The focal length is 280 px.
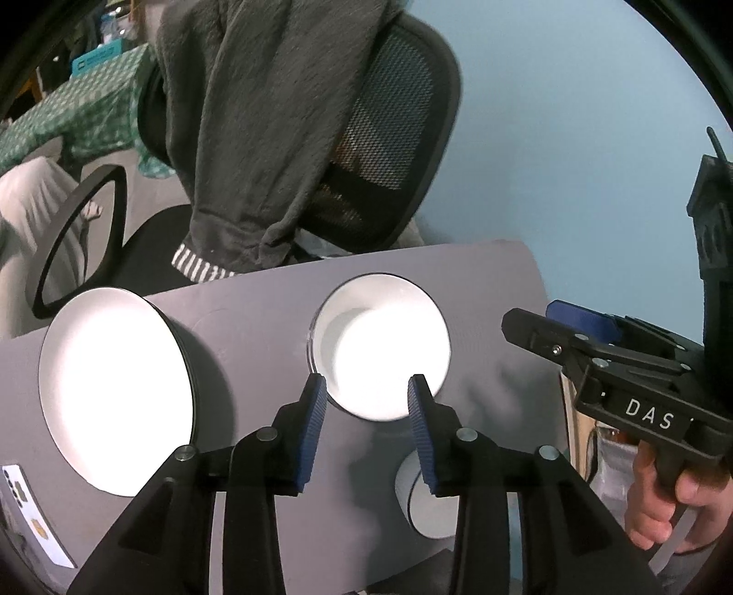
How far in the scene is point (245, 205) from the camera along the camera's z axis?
38.5 cm

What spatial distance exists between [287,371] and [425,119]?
283 mm

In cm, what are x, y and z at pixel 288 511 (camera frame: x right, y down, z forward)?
(-7.3, 19.3, 20.9)

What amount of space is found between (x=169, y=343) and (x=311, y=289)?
0.14m

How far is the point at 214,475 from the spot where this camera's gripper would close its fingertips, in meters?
0.08

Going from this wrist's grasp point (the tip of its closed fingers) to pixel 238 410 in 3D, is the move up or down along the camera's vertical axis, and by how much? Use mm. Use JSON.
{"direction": "down", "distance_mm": 55}

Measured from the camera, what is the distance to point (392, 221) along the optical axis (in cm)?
32.5

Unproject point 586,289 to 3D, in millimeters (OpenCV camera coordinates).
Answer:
(332, -29, 326)

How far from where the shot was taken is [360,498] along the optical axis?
0.23 metres

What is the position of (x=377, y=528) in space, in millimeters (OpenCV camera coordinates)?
(13, 233, 231)

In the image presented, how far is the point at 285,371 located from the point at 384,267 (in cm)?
15.1

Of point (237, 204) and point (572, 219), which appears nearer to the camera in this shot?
point (572, 219)

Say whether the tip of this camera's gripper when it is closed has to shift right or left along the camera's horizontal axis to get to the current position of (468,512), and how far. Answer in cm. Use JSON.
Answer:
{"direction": "right", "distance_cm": 2.3}

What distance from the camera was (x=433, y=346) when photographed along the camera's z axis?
0.755ft

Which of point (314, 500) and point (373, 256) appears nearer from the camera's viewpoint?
point (314, 500)

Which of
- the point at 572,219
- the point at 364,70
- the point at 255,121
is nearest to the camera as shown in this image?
the point at 364,70

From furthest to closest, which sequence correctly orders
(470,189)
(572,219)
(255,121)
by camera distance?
(470,189) > (572,219) > (255,121)

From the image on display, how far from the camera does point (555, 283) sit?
0.38 metres

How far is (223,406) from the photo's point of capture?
216 mm

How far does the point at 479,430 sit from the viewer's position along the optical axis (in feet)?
0.98

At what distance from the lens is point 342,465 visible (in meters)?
0.24

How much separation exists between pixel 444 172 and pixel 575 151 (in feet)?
0.99

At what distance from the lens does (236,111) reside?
0.840ft

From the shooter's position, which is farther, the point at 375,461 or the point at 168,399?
the point at 375,461

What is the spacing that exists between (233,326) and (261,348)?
33 millimetres

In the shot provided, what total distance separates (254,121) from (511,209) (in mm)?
421

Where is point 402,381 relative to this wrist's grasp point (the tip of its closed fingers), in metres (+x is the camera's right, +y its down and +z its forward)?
(0.034, 0.031, 0.117)
